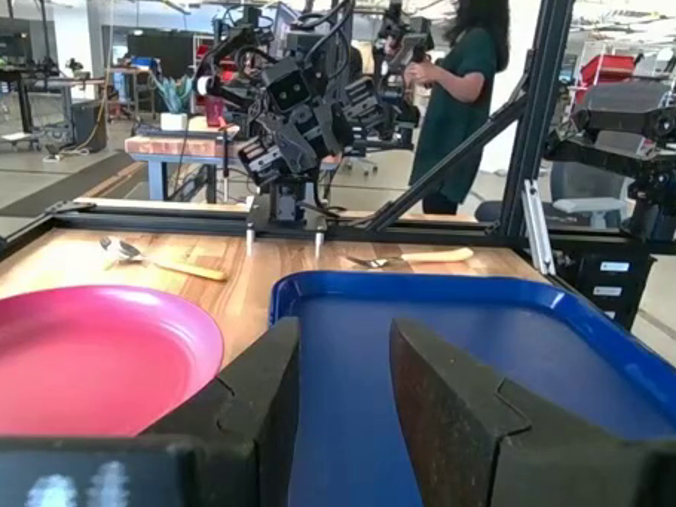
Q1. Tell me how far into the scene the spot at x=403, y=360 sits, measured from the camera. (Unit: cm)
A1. ~9.6 cm.

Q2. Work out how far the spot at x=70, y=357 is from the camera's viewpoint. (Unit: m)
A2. ~0.416 m.

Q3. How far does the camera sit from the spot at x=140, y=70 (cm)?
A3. ~436.7 cm.

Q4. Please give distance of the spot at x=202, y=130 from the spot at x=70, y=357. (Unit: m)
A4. ~1.665 m.

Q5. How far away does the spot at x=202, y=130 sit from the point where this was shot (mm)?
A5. ~1938 mm.

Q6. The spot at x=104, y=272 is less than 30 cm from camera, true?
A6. No.

